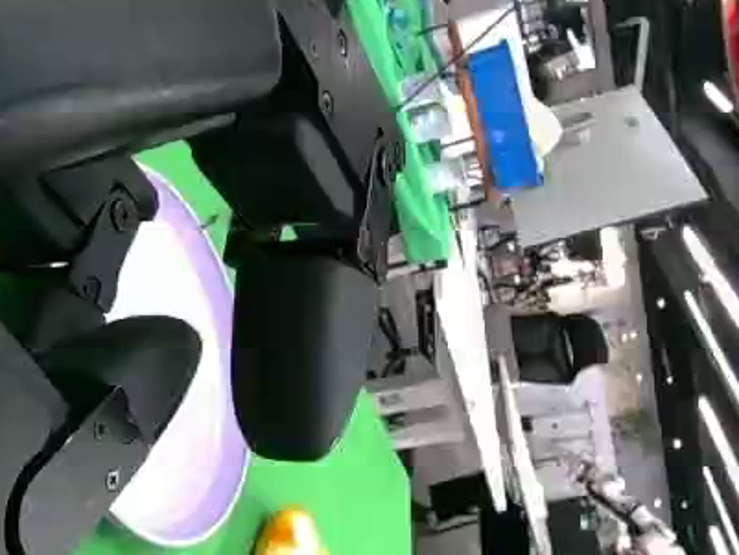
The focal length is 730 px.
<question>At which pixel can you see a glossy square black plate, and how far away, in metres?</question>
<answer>No glossy square black plate in view</answer>
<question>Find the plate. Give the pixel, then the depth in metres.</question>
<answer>[196, 476], 0.4 meters</answer>
